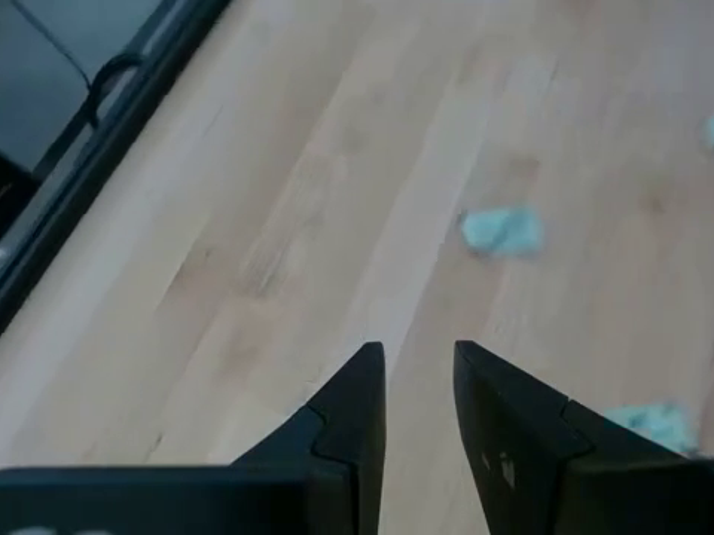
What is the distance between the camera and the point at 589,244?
1.107ft

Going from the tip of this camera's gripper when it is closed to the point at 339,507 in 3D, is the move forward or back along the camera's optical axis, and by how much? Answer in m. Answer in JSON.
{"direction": "back", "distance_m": 0.060}

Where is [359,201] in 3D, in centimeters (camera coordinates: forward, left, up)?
(38.3, -0.2, 5.2)

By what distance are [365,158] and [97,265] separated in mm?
236

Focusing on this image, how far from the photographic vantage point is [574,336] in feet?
1.03

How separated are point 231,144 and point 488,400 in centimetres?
39.4

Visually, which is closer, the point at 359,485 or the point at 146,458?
the point at 359,485

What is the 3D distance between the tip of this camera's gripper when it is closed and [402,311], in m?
0.23

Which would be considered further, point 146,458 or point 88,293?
point 88,293

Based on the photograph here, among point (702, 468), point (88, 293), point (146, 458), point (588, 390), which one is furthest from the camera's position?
point (88, 293)

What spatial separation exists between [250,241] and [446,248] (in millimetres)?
153

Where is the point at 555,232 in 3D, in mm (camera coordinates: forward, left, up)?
(345, -144, 25)

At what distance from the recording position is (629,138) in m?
0.37

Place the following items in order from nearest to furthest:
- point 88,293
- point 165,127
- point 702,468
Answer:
point 702,468, point 88,293, point 165,127

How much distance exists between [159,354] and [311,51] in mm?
305

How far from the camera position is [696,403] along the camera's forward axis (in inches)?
11.23

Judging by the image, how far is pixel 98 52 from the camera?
1.89 metres

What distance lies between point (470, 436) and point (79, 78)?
222.3 cm

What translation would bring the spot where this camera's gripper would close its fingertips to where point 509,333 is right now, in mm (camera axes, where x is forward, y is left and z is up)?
(212, -90, -24)

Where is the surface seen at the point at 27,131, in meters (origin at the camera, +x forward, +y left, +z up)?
(1.799, 1.214, 0.502)

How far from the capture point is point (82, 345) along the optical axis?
371 mm

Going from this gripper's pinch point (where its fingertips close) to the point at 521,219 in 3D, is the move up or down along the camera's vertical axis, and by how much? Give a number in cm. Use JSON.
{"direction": "up", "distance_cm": 5.6}

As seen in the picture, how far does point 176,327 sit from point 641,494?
1.184 ft

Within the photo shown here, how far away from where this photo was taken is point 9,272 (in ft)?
1.27

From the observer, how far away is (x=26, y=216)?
5.417ft

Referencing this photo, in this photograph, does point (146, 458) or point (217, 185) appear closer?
point (146, 458)

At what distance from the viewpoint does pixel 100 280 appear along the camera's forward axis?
39.2cm
